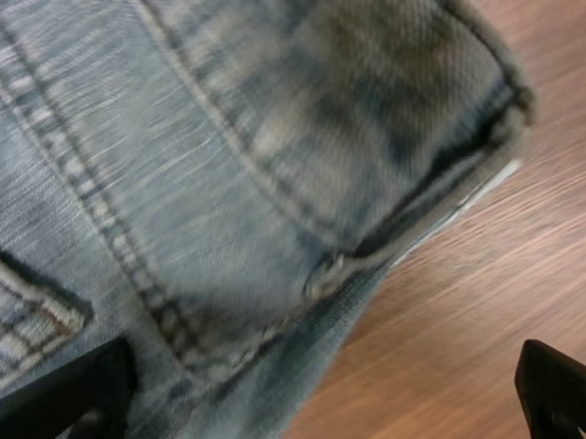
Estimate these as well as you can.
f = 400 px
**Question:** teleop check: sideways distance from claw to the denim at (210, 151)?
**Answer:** Left: 38 millimeters

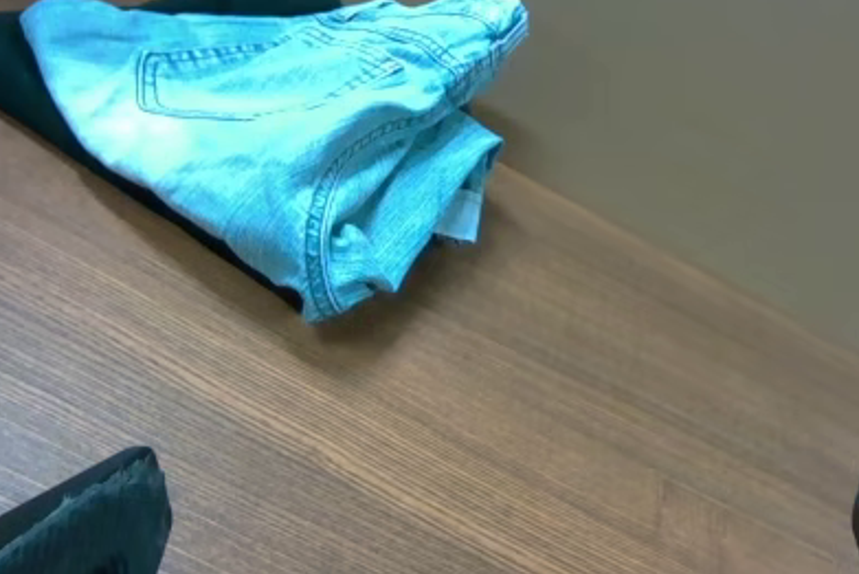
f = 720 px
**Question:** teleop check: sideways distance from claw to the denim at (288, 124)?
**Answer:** Left: 117 millimeters

